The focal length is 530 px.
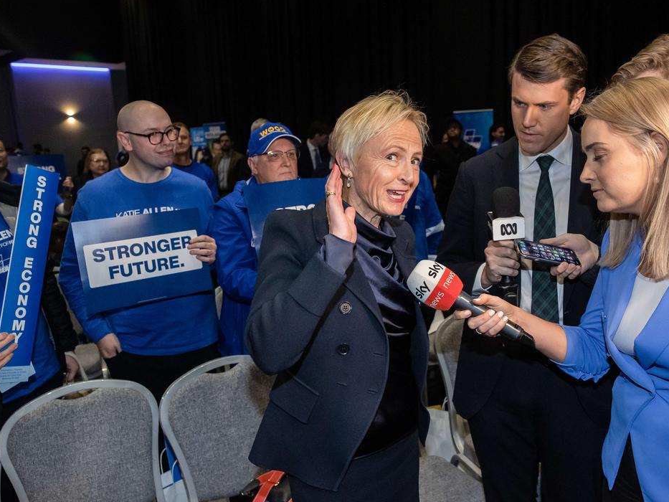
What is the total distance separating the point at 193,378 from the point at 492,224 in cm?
130

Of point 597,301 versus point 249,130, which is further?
point 249,130

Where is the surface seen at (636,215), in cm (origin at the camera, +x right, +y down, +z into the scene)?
(82, -10, 146)

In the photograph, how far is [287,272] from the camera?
1.38m

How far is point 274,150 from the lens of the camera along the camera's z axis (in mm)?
2794

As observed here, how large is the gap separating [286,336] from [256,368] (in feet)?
3.49

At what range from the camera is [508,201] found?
1.73 m

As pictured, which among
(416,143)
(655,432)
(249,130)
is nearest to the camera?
(655,432)

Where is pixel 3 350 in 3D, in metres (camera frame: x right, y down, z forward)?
(-1.14, 0.34, 1.85)

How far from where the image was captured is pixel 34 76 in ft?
55.2

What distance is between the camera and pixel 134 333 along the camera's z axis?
2.61 m

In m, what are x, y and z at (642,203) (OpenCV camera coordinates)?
(0.77, -0.12, 1.34)

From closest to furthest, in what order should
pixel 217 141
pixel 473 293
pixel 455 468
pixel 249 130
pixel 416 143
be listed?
1. pixel 416 143
2. pixel 473 293
3. pixel 455 468
4. pixel 217 141
5. pixel 249 130

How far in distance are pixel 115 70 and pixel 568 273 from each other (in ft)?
64.3

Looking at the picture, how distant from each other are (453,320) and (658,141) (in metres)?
1.52

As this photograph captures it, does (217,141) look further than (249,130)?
No

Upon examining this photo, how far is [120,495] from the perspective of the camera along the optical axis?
205 centimetres

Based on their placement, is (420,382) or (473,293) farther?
(473,293)

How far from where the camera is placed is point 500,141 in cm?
799

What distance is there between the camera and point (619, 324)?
1.40 metres

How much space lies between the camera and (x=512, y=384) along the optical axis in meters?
1.86

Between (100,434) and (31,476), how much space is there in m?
0.25

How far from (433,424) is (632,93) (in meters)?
1.97
